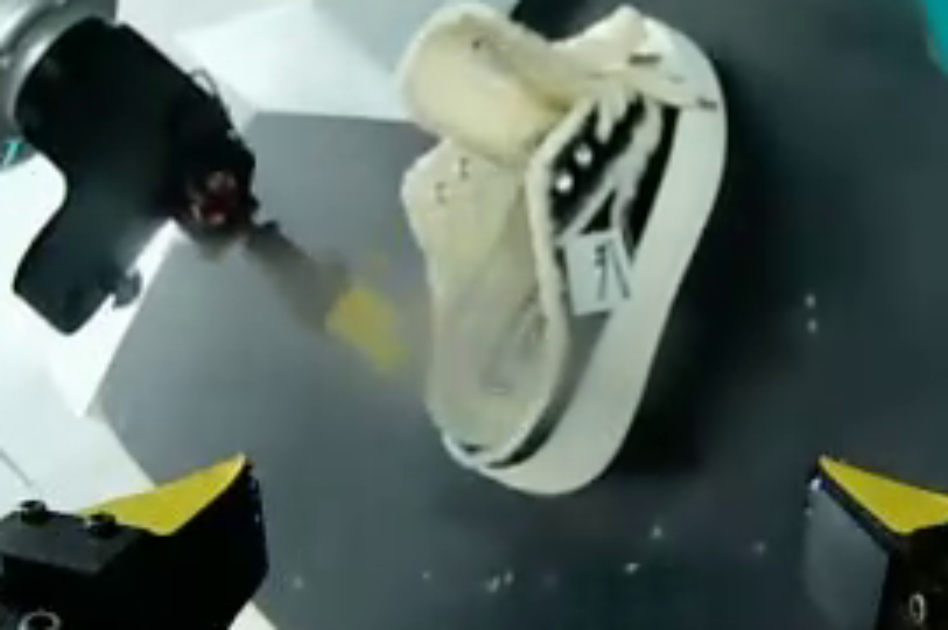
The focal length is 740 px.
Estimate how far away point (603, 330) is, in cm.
31.5
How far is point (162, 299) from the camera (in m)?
0.735
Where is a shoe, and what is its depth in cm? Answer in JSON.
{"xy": [550, 229], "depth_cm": 29.8}
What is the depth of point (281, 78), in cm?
67.4
